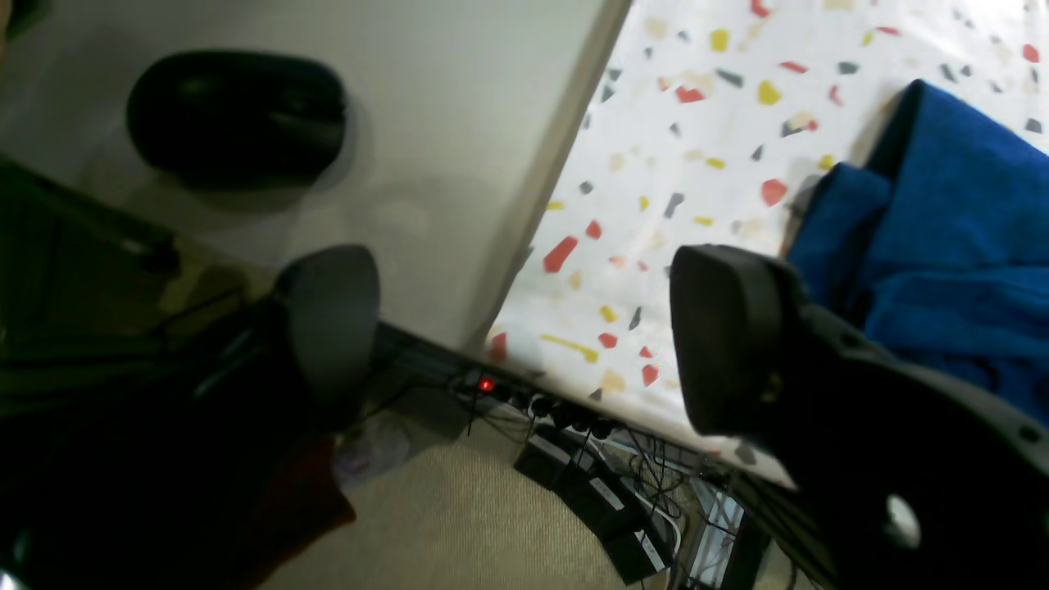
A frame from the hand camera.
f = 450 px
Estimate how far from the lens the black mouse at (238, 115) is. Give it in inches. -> 8.4 inches, roughly.
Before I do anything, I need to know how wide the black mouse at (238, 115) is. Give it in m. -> About 0.069 meters across.
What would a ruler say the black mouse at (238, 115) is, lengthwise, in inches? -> I'd put the black mouse at (238, 115) at 4.1 inches.
